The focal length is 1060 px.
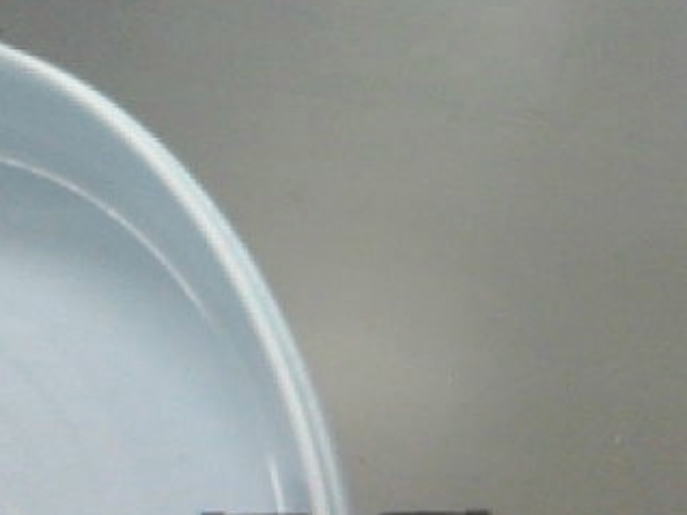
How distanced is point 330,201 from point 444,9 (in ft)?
2.324

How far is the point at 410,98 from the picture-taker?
2.032 metres

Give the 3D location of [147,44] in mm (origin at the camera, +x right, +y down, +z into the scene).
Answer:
(-400, -435, 2196)

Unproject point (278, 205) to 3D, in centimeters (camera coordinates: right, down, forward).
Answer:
(-11.3, -9.0, 186.3)

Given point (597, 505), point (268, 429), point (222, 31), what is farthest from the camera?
point (222, 31)

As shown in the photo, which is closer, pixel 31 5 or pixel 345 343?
pixel 345 343

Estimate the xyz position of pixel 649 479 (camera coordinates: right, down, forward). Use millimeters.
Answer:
(376, 273, 1305)

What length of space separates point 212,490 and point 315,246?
1.600m

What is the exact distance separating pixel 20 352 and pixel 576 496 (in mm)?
1225

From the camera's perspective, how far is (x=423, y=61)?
215.1cm

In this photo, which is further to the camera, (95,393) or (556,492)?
(556,492)

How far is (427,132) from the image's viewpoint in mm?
1936

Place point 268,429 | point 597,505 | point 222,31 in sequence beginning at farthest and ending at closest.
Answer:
point 222,31
point 597,505
point 268,429

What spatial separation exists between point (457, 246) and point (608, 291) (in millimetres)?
248

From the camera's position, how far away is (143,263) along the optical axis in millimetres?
152

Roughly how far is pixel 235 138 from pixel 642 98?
764 millimetres

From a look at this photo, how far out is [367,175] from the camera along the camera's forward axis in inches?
72.79

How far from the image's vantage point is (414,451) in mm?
1394

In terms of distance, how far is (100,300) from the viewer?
155 millimetres

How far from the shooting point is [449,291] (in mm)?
1595

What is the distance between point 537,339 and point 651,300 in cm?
19.4

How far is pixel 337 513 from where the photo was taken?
11.3 centimetres
